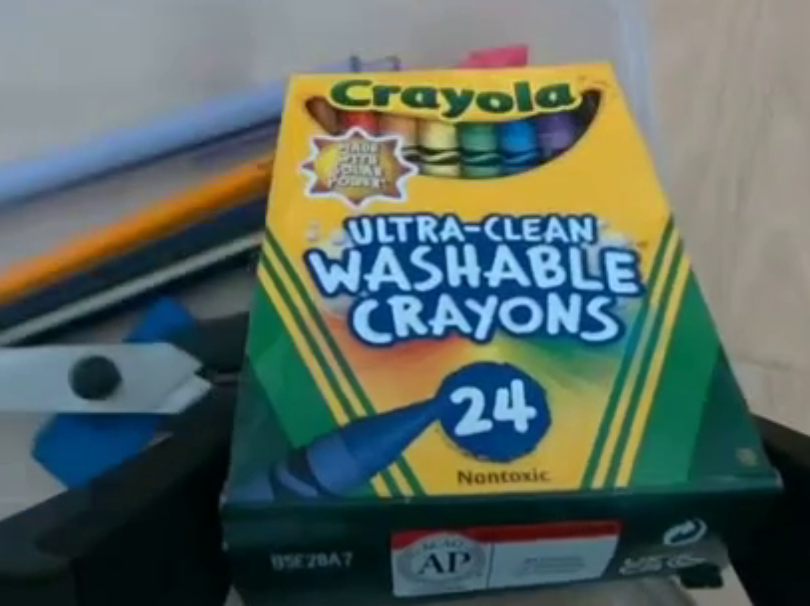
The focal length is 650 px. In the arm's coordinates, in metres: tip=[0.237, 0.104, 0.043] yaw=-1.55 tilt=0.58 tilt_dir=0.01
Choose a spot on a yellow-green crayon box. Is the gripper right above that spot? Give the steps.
Yellow-green crayon box: pixel (495, 441)
Spot straight below the gripper: (474, 423)
Gap right in the picture ≈ -0.001 m
Gap up in the picture ≈ -0.004 m
Picture right, in the arm's axes = (cos(yaw), sin(yaw)) = (cos(-1.55), sin(-1.55)) = (0.021, -1.000)
Picture up, in the arm's axes = (-sin(yaw), cos(yaw)) = (1.000, 0.021)
Move = gap right * picture right + gap up * picture up = -0.001 * (0.021, -1.000) + (-0.004) * (1.000, 0.021) = (-0.004, 0.001) m
New position = tip + move = (0.237, 0.104) + (-0.004, 0.001) = (0.233, 0.105) m
Distance to move = sqrt((-0.004)^2 + 0.001^2) = 0.004 m
Lined up (within 0.02 m)? 0.004 < 0.02, so yes
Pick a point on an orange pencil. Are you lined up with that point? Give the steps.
Orange pencil: pixel (212, 198)
Spot straight below the gripper: (474, 423)
Gap right in the picture ≈ -0.060 m
Gap up in the picture ≈ 0.056 m
Picture right, in the arm's axes = (cos(yaw), sin(yaw)) = (cos(-1.55), sin(-1.55)) = (0.021, -1.000)
Picture up, in the arm's axes = (-sin(yaw), cos(yaw)) = (1.000, 0.021)
Move = gap right * picture right + gap up * picture up = -0.060 * (0.021, -1.000) + 0.056 * (1.000, 0.021) = (0.055, 0.061) m
New position = tip + move = (0.237, 0.104) + (0.055, 0.061) = (0.292, 0.165) m
Distance to move = sqrt(0.055^2 + 0.061^2) = 0.082 m
Lined up (within 0.02 m)? 0.082 >= 0.02, so no
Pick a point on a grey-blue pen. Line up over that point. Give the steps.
Grey-blue pen: pixel (234, 114)
Spot straight below the gripper: (474, 423)
Gap right in the picture ≈ -0.056 m
Gap up in the picture ≈ 0.079 m
Picture right, in the arm's axes = (cos(yaw), sin(yaw)) = (cos(-1.55), sin(-1.55)) = (0.021, -1.000)
Picture up, in the arm's axes = (-sin(yaw), cos(yaw)) = (1.000, 0.021)
Move = gap right * picture right + gap up * picture up = -0.056 * (0.021, -1.000) + 0.079 * (1.000, 0.021) = (0.078, 0.058) m
New position = tip + move = (0.237, 0.104) + (0.078, 0.058) = (0.315, 0.162) m
Distance to move = sqrt(0.078^2 + 0.058^2) = 0.097 m
Lined up before moving (within 0.02 m)? 0.097 >= 0.02, so no
